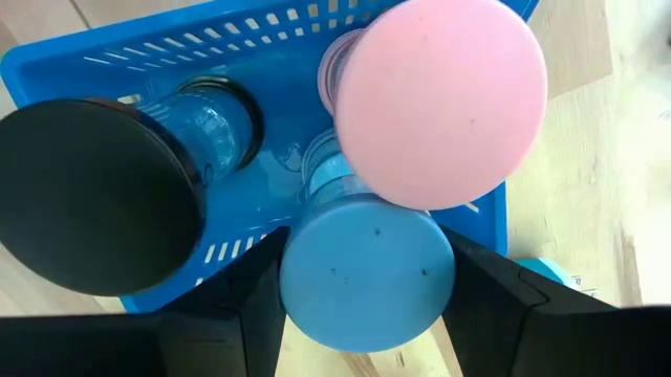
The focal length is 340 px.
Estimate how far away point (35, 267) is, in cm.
7.4
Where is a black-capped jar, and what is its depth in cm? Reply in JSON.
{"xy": [90, 194], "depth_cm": 6.9}
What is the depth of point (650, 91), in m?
0.17
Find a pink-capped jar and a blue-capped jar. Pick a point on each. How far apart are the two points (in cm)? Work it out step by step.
Pink-capped jar: at (440, 101), depth ≈ 6.5 cm
Blue-capped jar: at (362, 274), depth ≈ 7.8 cm
Offset in the image plane ≈ 3.9 cm
Depth offset = 7.8 - 6.5 = 1.3 cm
Total distance = √(offset in the image plane² + depth offset²) = √(3.9² + 1.3²) = 4.1 cm
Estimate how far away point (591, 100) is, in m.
0.17
